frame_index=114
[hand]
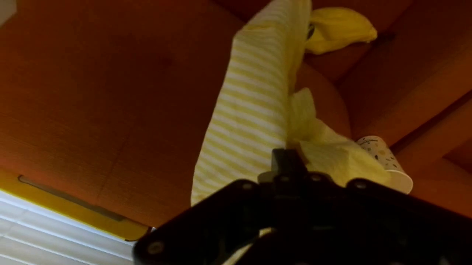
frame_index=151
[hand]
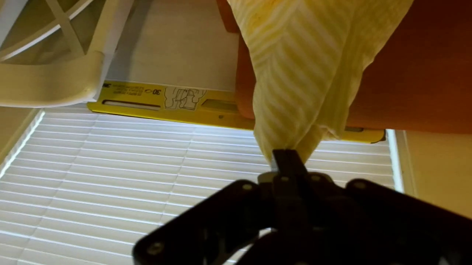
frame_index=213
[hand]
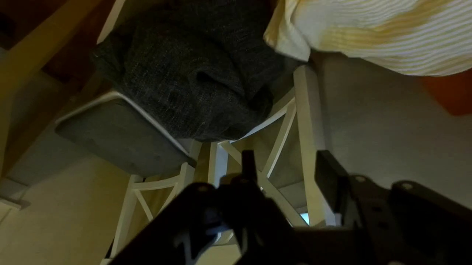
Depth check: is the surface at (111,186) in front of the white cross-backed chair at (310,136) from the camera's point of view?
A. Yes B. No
B. No
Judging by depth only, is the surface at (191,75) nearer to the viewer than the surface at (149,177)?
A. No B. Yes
B. Yes
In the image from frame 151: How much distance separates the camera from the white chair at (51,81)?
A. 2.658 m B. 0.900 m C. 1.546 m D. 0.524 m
D. 0.524 m
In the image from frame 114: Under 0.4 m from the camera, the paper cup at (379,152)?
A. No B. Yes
A. No
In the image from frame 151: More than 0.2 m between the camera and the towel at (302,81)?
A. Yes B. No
B. No
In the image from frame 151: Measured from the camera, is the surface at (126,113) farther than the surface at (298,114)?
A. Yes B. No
A. Yes
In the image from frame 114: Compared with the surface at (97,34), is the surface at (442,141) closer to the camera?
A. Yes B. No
B. No
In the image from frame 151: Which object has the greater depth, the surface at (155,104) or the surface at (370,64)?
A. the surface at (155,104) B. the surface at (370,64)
A. the surface at (155,104)
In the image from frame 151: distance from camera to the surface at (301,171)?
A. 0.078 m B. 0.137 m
B. 0.137 m
